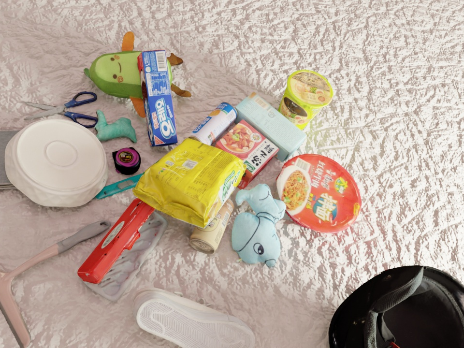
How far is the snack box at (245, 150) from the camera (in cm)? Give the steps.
Endpoints: (277, 146), (238, 187)
Actual size: about 12.9 cm
Size in the image = sqrt((277 - 238)^2 + (187 - 146)^2) = 57 px
Focal length: about 440 px
Distance from the camera = focal length * actual size / size in the image = 440 * 12.9 / 57 = 99.6 cm
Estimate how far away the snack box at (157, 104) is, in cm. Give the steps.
Endpoints: (151, 50), (164, 145)
Actual size: about 21.1 cm
Size in the image = sqrt((164 - 151)^2 + (145 - 50)^2) = 96 px
Distance from the camera = focal length * actual size / size in the image = 440 * 21.1 / 96 = 96.7 cm
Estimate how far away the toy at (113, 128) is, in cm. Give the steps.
Endpoints: (94, 128), (134, 128)
Actual size: about 8.9 cm
Size in the image = 134 - 94 = 40 px
Distance from the camera = focal length * actual size / size in the image = 440 * 8.9 / 40 = 97.9 cm
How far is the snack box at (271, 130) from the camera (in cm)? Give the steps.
Endpoints: (241, 101), (296, 150)
Actual size: about 17.8 cm
Size in the image = sqrt((296 - 241)^2 + (150 - 101)^2) = 74 px
Distance from the camera = focal length * actual size / size in the image = 440 * 17.8 / 74 = 105.8 cm
